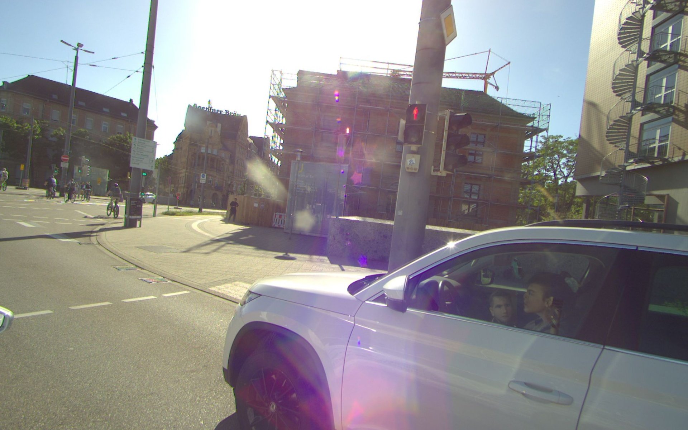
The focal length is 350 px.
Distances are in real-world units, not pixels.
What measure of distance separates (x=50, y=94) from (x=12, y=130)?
15.0 metres

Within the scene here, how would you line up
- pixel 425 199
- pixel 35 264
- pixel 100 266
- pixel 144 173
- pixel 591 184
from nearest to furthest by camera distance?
pixel 425 199 < pixel 35 264 < pixel 100 266 < pixel 144 173 < pixel 591 184

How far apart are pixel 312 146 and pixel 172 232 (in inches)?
647

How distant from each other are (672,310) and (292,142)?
29568 millimetres

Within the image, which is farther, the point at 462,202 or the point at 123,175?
the point at 123,175

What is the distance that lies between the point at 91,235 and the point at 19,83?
3003 inches

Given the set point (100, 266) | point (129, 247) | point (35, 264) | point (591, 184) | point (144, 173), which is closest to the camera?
point (35, 264)

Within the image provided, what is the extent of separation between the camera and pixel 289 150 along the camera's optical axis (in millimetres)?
29552

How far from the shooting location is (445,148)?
192 inches

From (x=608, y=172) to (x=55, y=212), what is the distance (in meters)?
35.2

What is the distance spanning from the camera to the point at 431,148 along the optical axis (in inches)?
195

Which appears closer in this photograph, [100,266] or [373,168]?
[100,266]

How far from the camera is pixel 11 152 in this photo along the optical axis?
56.8 m

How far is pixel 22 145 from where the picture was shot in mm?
56008

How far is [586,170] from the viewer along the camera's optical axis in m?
33.1

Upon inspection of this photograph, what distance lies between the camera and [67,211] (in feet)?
66.0

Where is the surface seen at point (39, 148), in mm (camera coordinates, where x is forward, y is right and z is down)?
(57330, -49548, -11884)

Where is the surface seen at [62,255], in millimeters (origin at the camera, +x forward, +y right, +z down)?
(8152, -6514, 688)

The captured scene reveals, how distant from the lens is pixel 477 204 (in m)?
29.5

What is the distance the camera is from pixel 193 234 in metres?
15.3

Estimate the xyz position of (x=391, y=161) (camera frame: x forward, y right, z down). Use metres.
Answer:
(28.64, 3.74, -4.94)

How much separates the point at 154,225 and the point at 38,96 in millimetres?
68616

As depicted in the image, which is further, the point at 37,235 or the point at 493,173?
the point at 493,173
